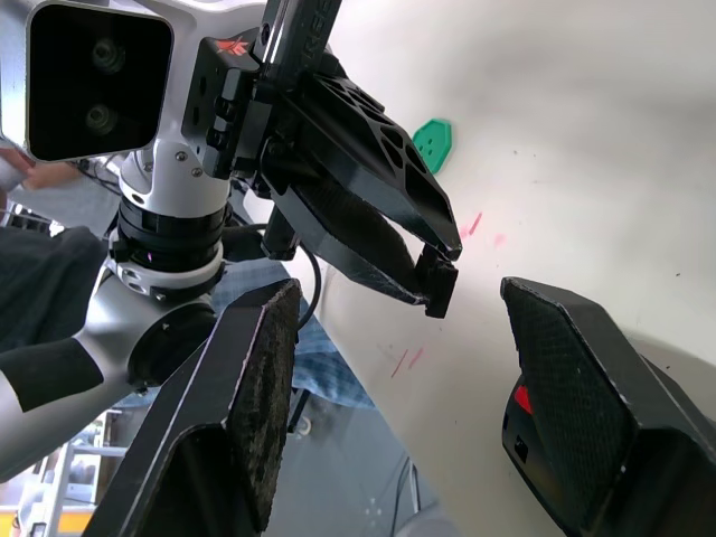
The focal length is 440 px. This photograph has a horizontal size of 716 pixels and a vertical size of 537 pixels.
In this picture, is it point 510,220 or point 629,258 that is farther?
point 510,220

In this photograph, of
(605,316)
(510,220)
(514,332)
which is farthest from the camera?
(510,220)

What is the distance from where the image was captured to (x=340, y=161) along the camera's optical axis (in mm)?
115

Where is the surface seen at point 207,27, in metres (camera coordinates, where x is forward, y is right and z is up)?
(0.152, -0.053, 0.081)

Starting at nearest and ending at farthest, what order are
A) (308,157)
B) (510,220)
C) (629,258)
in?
(308,157) < (629,258) < (510,220)

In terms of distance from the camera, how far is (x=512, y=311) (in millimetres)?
103

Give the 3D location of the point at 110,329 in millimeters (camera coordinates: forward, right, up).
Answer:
(270, -154, -42)

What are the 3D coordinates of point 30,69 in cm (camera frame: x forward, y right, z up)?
(10.3, -7.7, 4.5)

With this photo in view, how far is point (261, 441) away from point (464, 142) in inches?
10.67

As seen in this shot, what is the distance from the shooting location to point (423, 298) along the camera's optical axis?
11.0cm

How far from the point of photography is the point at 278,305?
8.5 cm

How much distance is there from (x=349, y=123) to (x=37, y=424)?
0.865 ft

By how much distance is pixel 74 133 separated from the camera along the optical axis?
0.118 m

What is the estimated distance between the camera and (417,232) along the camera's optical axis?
4.13 inches

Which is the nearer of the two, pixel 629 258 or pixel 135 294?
pixel 629 258

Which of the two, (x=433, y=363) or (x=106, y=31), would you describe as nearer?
(x=106, y=31)

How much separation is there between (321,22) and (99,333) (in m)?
0.241

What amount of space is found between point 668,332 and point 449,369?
0.114m

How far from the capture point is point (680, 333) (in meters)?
0.163

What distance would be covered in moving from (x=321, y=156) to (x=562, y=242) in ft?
0.474

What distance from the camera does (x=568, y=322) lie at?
7.3 cm

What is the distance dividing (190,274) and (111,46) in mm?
171

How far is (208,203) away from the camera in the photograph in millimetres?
247
